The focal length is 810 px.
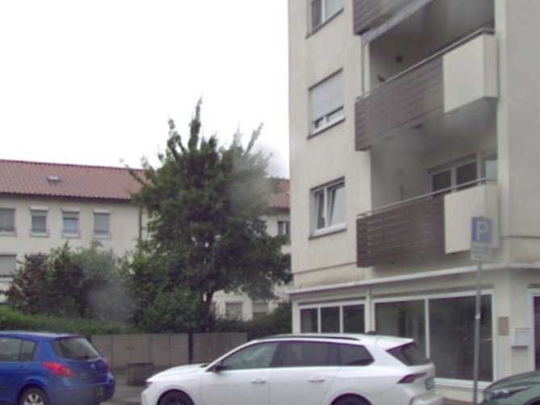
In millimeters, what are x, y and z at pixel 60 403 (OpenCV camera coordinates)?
(-3473, 3221, 12817)

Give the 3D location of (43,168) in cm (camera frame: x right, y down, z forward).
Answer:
(-1456, -216, 5127)

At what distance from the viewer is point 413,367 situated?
10.8 meters

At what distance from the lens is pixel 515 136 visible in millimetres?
15634

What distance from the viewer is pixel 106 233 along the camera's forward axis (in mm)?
48058

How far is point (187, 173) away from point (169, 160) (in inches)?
68.4

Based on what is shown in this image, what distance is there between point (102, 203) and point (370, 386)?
39135 millimetres

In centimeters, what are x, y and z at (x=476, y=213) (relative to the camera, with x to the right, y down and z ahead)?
(385, 23, 1568)

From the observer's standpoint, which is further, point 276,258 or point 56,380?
point 276,258

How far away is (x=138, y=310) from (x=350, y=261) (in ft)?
34.4

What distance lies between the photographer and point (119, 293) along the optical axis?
27.9m

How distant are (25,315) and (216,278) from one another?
7.02m

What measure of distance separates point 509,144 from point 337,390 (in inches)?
268

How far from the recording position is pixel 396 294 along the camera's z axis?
18.6 metres

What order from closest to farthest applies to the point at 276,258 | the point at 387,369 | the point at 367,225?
the point at 387,369 → the point at 367,225 → the point at 276,258

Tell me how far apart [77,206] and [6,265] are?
5.45m

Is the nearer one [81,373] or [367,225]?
[81,373]

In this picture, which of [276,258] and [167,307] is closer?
[167,307]

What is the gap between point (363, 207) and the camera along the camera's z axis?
2010cm

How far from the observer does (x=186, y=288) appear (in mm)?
28784

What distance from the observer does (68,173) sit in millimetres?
51325

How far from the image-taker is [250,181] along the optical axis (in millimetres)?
30405

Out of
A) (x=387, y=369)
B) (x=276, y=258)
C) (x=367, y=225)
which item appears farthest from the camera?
(x=276, y=258)
